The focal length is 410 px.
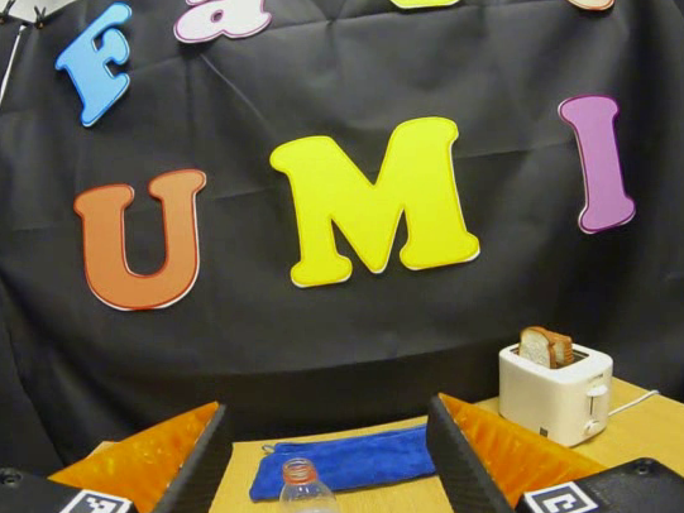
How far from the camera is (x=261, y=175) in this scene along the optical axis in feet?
2.250

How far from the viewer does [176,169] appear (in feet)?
2.268

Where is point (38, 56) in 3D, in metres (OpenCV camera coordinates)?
(-0.782, -0.576, 0.692)

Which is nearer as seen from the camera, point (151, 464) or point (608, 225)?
point (151, 464)

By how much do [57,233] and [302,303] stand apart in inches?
21.18

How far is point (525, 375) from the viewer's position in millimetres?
543

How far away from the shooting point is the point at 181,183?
688 mm

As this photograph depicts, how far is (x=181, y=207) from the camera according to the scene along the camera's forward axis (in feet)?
2.244

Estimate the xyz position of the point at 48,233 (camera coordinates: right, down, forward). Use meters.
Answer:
(-0.608, -0.048, 0.678)

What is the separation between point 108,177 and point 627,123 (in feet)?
3.491

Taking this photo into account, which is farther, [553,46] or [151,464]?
[553,46]

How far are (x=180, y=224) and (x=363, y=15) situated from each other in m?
0.594

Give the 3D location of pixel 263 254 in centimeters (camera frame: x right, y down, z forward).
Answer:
(-13.4, -0.3, 68.1)

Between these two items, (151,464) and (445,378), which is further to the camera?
(445,378)

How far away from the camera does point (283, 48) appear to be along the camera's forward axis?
67.7cm

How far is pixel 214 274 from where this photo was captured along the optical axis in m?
0.675

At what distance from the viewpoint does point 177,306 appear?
66.9cm

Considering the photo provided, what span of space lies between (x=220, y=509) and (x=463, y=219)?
2.166 ft

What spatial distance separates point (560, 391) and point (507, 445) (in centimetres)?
46.4

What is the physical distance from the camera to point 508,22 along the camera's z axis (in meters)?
0.652

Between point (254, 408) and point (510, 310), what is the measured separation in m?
0.498
